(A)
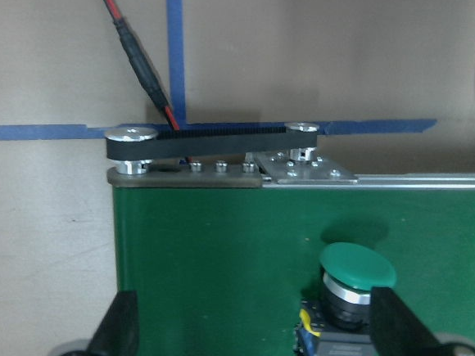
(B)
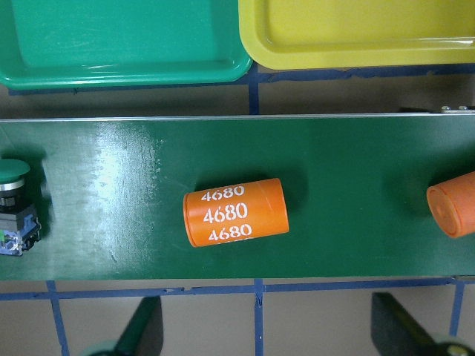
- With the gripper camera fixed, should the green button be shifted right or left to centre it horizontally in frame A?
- left
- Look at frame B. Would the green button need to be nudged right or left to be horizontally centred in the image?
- right
